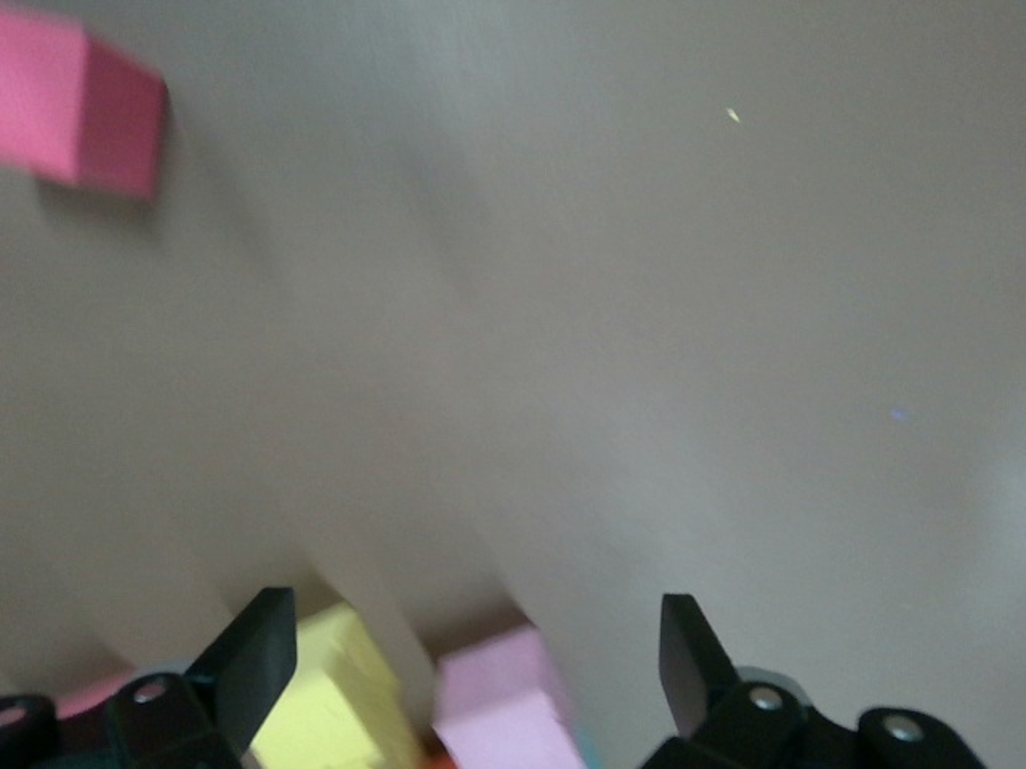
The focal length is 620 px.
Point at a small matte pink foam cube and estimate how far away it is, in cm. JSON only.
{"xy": [80, 108], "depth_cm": 25.8}
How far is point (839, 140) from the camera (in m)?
0.329
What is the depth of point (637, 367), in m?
0.352
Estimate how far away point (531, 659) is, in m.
0.355
